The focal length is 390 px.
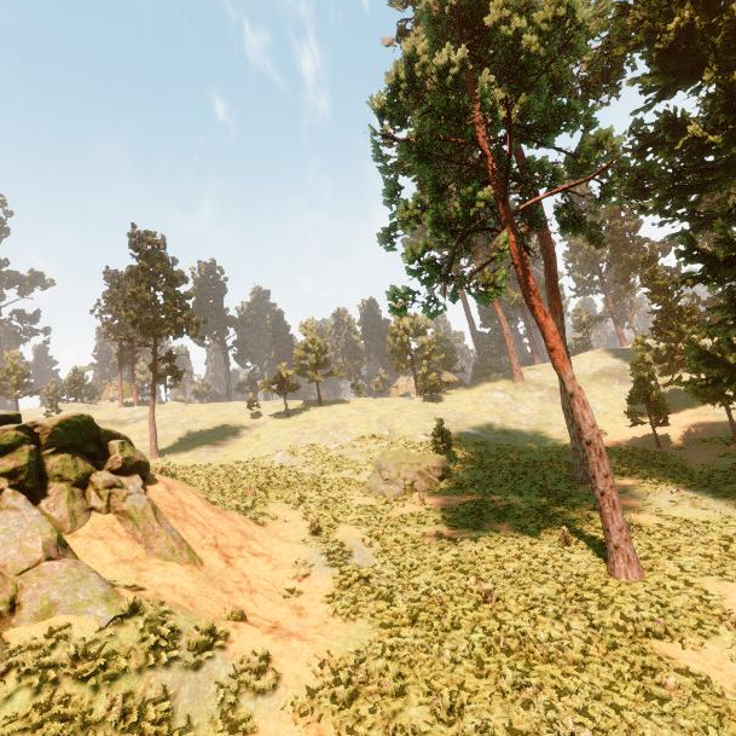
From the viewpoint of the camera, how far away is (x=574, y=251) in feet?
261

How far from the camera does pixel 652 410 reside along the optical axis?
97.8ft

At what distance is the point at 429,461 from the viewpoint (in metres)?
26.4

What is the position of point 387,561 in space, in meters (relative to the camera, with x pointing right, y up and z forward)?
(0.77, -7.76, 15.32)

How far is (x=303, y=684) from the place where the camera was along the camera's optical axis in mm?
8660

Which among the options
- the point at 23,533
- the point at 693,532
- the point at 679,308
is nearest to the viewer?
the point at 23,533

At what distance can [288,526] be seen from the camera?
1783cm

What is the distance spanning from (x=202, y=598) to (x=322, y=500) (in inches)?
435

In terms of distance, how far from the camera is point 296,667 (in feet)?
29.8

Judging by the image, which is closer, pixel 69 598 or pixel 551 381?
pixel 69 598

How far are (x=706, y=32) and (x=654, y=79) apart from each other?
210cm

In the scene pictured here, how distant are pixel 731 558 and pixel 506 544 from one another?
292 inches

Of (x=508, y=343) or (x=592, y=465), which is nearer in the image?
(x=592, y=465)

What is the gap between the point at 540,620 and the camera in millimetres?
10969

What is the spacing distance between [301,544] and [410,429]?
25.6m

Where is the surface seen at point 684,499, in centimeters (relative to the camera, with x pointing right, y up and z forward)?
(1549, -649, 1880)

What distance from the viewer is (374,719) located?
25.0 ft

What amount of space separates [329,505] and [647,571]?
13.9 metres

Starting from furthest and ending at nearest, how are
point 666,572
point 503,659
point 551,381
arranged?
point 551,381, point 666,572, point 503,659

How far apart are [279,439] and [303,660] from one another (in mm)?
32609

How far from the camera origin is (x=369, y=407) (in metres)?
50.7

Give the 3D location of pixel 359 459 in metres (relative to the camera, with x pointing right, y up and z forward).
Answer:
(-0.75, -8.16, 33.94)

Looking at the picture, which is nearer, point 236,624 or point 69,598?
point 69,598
